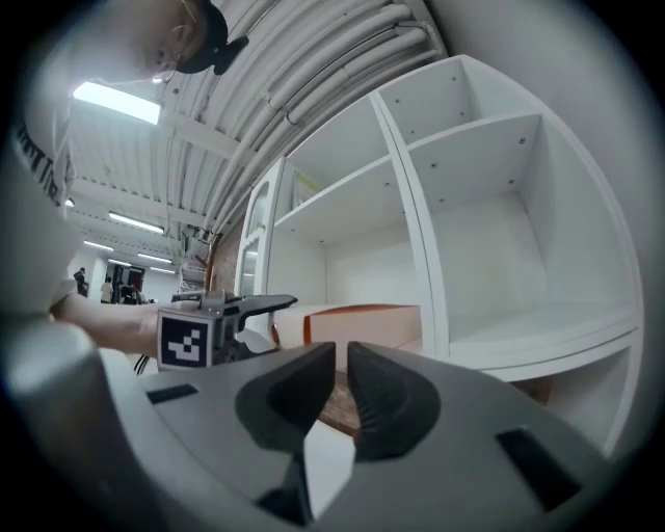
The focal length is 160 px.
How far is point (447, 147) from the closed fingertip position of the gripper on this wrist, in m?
0.330

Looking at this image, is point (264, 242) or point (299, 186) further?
point (299, 186)

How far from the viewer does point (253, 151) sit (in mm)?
1307

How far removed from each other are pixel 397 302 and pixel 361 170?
348 millimetres

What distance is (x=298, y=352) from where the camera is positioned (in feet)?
0.273

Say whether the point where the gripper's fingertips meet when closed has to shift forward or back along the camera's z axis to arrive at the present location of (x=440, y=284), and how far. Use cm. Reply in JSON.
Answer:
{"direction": "forward", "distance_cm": 5.6}

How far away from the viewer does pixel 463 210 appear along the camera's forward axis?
0.341 metres

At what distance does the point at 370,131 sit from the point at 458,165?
1.183ft

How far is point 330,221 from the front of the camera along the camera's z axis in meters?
0.452

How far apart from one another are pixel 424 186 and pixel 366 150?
0.352 meters

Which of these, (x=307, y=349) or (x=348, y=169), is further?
(x=348, y=169)

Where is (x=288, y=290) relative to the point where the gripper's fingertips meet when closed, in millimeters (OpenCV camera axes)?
(-142, 28, 364)

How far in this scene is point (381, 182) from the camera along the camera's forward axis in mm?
297

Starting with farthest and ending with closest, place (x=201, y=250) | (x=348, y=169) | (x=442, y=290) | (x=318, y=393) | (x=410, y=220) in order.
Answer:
(x=201, y=250) > (x=348, y=169) > (x=410, y=220) > (x=442, y=290) > (x=318, y=393)

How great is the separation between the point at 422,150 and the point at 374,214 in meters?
0.214

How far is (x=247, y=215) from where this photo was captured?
0.665 m

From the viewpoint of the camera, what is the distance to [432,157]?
0.727ft

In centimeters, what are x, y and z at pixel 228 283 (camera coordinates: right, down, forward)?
(-148.0, 25.9, 189.1)

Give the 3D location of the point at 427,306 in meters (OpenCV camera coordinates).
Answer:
(0.107, 0.049, 0.166)

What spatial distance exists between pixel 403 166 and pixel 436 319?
0.231 m

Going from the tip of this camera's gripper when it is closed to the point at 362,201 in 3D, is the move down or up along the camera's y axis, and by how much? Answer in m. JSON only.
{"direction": "up", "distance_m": 0.204}

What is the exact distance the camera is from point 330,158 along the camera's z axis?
0.554m

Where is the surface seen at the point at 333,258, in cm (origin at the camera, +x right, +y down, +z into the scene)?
(-1.3, -2.3, 60.6)

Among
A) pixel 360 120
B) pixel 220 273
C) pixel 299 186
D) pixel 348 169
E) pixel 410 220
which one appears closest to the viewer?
pixel 410 220

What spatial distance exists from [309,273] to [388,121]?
1.617 feet

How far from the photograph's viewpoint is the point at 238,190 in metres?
1.477
